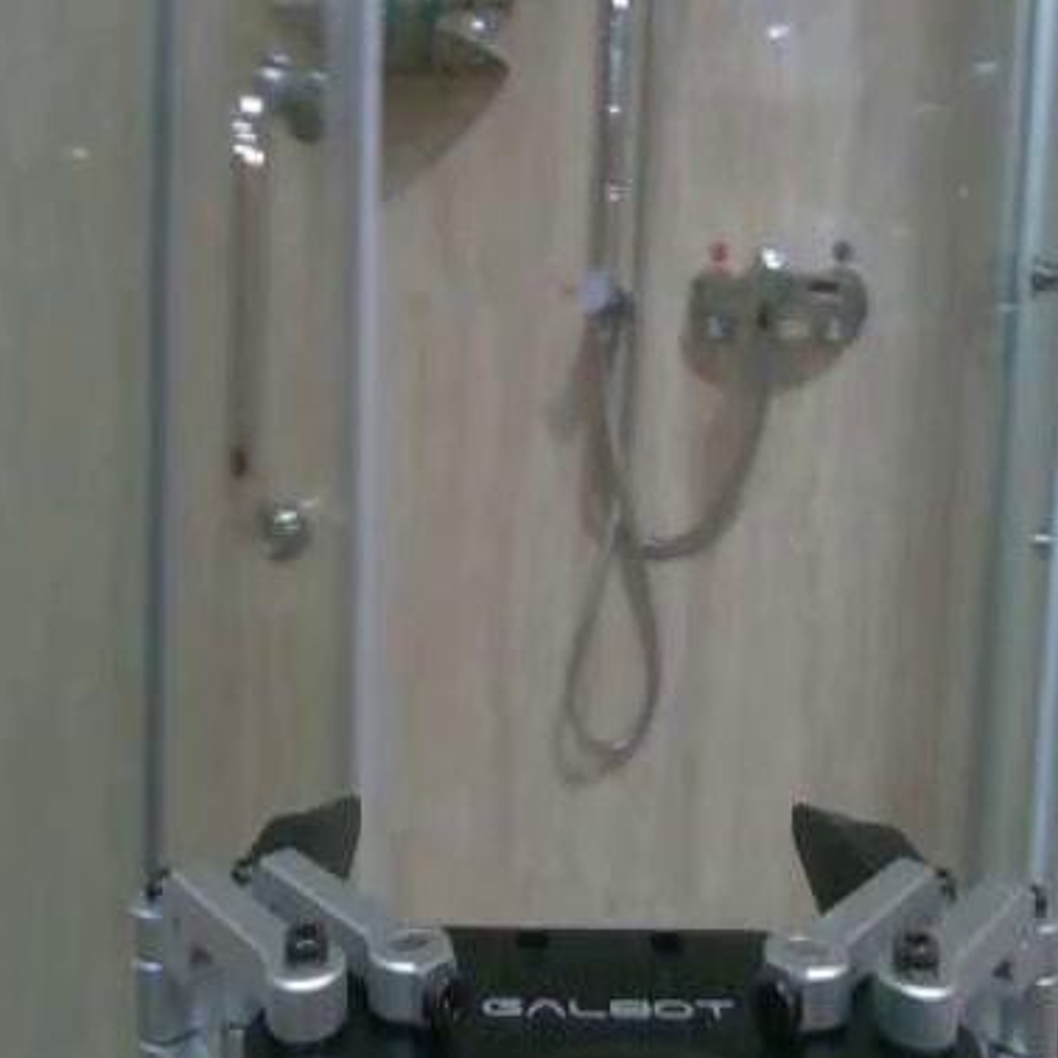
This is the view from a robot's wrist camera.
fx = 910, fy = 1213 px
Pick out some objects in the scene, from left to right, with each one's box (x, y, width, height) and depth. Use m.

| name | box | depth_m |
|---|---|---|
| metal door handle | [224, 53, 101, 510] | 0.396 |
| silver shower hose | [563, 302, 207, 468] | 1.093 |

